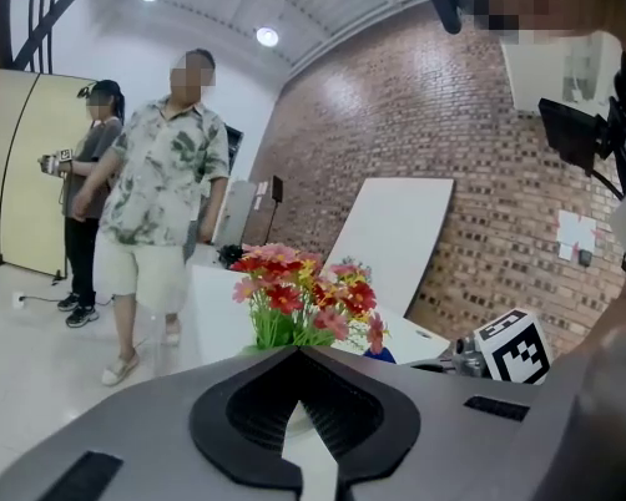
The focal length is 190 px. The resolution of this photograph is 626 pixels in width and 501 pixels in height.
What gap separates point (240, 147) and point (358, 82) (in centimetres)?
356.7

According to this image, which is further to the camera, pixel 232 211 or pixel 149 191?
pixel 232 211

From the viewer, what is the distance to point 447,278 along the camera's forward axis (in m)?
1.29

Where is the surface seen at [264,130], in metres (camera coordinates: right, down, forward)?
(-1.361, -3.566, 4.899)

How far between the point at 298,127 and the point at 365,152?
6.844ft

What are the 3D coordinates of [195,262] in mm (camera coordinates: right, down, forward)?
(-2134, 215, 3043)

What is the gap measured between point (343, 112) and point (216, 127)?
2511 mm

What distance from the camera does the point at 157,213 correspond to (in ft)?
2.07

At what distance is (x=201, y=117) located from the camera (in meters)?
0.67

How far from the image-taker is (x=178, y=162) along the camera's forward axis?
64.8 cm

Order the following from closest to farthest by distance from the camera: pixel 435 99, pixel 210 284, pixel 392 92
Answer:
pixel 210 284
pixel 435 99
pixel 392 92

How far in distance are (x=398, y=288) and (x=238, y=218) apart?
155.40 inches

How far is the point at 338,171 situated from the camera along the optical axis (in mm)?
2370

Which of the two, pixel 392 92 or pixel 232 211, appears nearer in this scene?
pixel 392 92

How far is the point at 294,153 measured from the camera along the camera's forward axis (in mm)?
3301

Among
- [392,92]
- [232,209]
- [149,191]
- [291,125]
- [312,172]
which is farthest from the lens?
[232,209]

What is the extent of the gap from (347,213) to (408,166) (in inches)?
32.28

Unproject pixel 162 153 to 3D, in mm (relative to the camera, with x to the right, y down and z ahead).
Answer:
(-607, -403, 587)

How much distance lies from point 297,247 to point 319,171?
1167 millimetres

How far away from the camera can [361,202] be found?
189.2 centimetres

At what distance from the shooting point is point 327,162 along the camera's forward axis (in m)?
2.57

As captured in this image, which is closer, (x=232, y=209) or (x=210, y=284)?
(x=210, y=284)

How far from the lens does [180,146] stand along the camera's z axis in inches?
24.73
